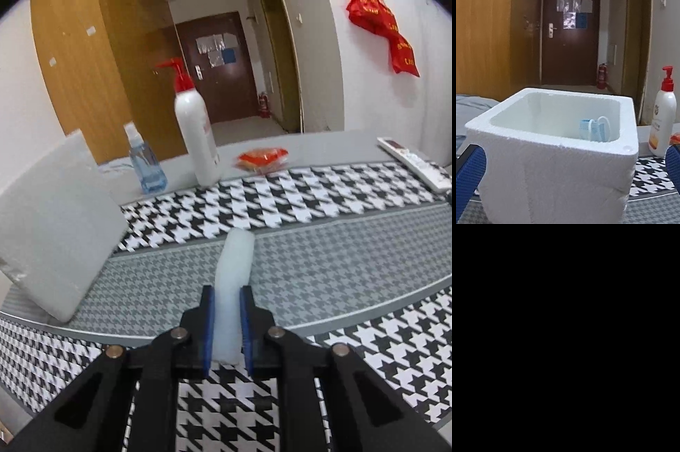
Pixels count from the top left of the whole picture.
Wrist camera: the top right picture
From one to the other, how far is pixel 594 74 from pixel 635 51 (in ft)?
4.307

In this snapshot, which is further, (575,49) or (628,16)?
(575,49)

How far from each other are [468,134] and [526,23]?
2.004 metres

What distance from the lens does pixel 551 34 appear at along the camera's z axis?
3702mm

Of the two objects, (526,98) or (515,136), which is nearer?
(515,136)

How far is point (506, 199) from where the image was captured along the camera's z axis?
0.236m

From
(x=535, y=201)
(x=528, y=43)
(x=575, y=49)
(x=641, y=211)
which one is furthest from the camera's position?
(x=575, y=49)

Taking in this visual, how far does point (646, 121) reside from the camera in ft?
7.246

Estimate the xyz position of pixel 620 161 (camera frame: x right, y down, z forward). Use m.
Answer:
(0.045, 0.045, 0.185)

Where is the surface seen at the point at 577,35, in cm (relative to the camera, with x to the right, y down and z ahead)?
(16.9, -137.0, 373.5)

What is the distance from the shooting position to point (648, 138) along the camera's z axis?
1.614 ft

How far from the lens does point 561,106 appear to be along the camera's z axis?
1.122ft

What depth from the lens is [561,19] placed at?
142.48 inches

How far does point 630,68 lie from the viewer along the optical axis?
2.866 metres

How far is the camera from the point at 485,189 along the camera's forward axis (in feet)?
0.790

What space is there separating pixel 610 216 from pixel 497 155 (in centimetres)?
13.6

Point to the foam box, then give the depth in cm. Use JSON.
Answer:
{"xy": [552, 172], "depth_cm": 19.9}

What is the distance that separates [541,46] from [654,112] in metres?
3.577
